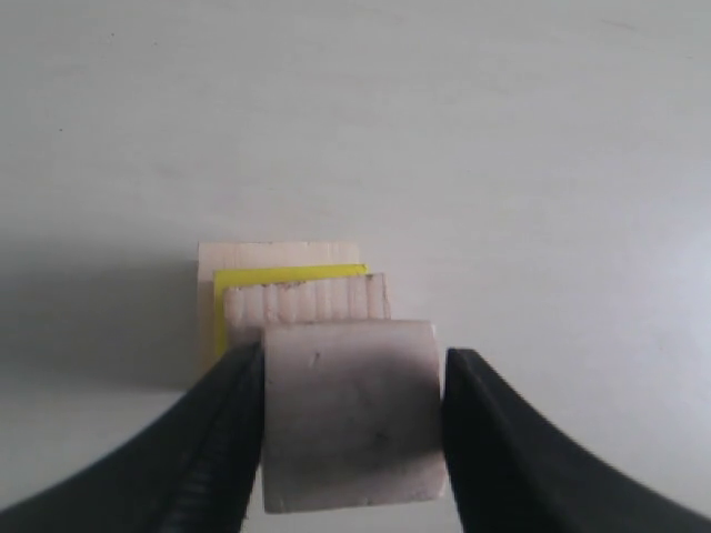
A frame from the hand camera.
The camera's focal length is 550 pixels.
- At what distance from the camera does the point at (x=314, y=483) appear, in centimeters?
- Close to 6.8 cm.
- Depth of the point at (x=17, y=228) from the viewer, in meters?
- 0.322 m from the camera.
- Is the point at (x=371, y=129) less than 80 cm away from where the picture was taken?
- yep
